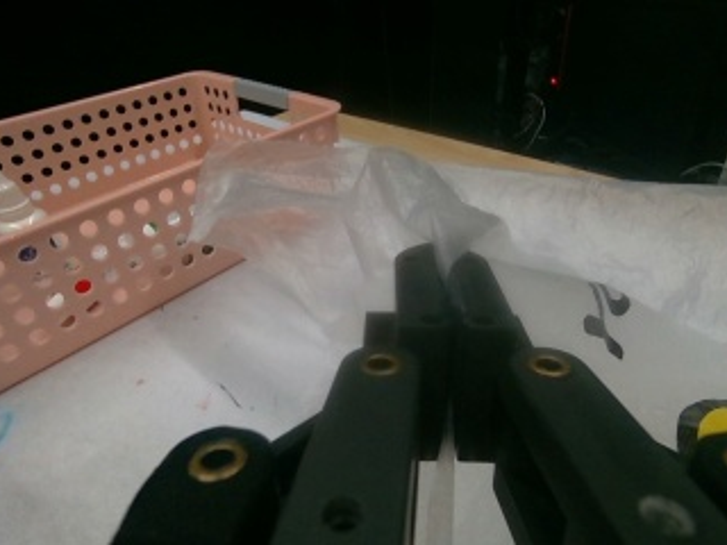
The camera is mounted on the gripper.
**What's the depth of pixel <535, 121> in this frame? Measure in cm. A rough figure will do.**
That's 189 centimetres.

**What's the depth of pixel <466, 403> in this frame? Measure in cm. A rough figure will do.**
Depth: 8 centimetres.

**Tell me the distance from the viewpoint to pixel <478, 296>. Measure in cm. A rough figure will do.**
I'd estimate 9 centimetres.

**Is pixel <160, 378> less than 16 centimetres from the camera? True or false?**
False

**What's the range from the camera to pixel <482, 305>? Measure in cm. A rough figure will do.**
Approximately 8 centimetres.

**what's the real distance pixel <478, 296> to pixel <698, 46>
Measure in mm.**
I get 1710 millimetres.

